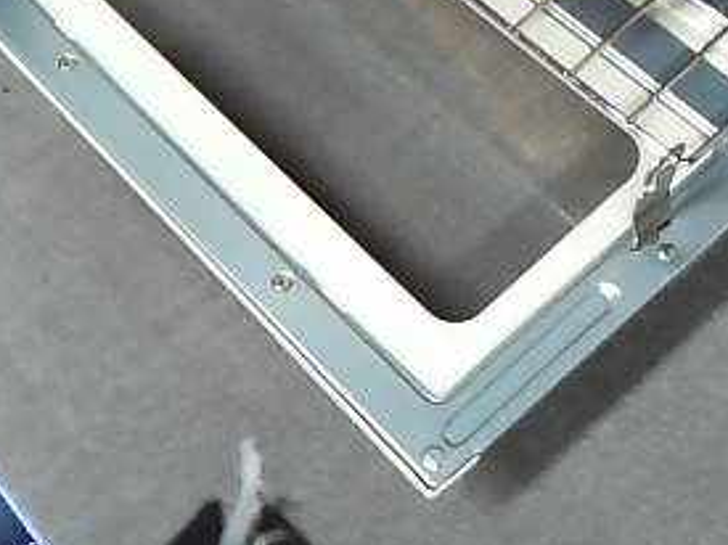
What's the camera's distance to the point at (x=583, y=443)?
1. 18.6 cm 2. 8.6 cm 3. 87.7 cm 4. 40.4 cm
4
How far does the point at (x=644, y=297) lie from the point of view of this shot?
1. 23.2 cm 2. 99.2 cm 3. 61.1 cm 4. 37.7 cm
4
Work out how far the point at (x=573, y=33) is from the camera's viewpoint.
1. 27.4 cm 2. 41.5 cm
2
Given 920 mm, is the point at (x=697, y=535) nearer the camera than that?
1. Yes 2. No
1
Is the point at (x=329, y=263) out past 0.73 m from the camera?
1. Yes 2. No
2
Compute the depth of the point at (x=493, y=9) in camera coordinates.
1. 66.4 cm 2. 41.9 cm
2
